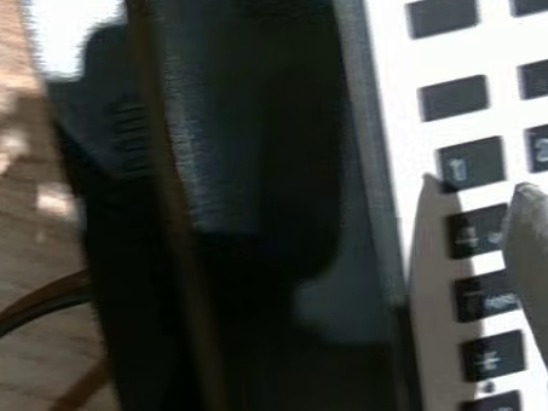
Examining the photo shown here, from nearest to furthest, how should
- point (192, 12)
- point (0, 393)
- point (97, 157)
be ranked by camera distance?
point (192, 12), point (97, 157), point (0, 393)

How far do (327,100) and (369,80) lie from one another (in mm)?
35

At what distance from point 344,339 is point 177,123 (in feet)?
0.158

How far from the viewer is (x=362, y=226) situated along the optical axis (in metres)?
0.139

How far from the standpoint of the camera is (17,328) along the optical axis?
200mm

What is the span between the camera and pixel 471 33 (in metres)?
0.168

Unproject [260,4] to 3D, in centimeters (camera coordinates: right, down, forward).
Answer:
(-0.2, -3.2, 12.9)

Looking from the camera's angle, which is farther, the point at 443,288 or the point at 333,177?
the point at 443,288

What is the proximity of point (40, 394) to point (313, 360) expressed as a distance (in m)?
0.097

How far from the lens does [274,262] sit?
13.4cm

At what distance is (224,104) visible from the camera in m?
0.128

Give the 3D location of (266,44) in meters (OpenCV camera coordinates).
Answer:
(-0.001, -0.026, 0.130)

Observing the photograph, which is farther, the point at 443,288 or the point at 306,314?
the point at 443,288

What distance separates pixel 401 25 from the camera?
165 millimetres

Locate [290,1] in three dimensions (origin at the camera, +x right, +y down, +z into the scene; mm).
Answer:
(2, -33, 130)

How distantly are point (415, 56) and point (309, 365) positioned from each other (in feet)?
0.225

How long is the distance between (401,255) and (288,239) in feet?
0.157

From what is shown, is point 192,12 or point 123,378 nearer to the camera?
point 192,12

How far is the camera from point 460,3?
6.55 inches

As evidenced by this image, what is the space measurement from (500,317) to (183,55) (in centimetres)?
9.8

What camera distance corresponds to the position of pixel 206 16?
0.416ft

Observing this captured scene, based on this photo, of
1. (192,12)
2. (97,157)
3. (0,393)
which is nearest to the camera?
(192,12)

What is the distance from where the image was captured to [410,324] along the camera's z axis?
0.178 meters
